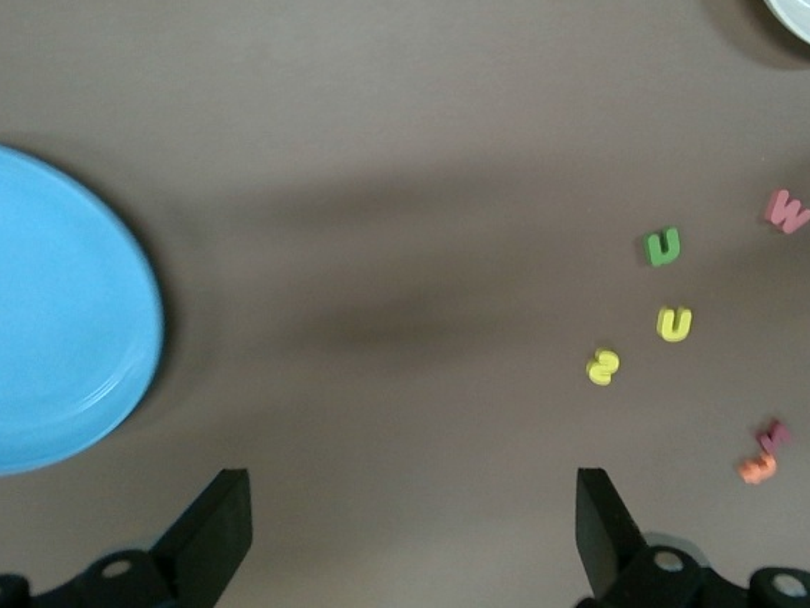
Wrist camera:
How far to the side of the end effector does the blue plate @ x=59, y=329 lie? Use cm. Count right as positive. -22.7
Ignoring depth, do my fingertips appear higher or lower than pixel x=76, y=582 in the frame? higher
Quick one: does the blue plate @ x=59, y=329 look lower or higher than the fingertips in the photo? higher
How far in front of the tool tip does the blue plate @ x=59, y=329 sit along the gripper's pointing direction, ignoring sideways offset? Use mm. 170
